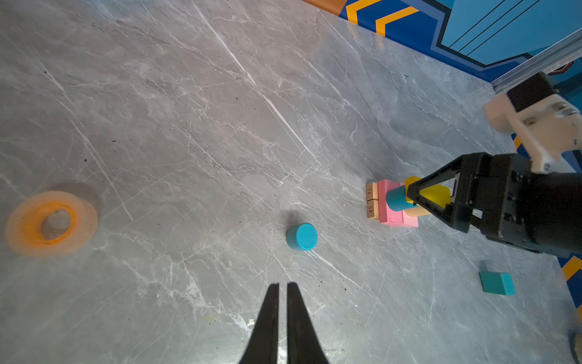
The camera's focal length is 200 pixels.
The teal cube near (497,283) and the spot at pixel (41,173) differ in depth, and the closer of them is the spot at pixel (41,173).
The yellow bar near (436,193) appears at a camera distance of 0.24 metres.
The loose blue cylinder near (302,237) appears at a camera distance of 0.23 metres.
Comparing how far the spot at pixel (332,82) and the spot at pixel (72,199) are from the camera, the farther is the spot at pixel (332,82).
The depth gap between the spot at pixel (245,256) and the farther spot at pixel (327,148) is 0.09 metres.
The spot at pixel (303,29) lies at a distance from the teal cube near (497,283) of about 0.53 metres.
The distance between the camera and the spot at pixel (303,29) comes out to 0.38 metres.
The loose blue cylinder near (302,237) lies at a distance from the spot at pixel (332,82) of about 0.27 metres.
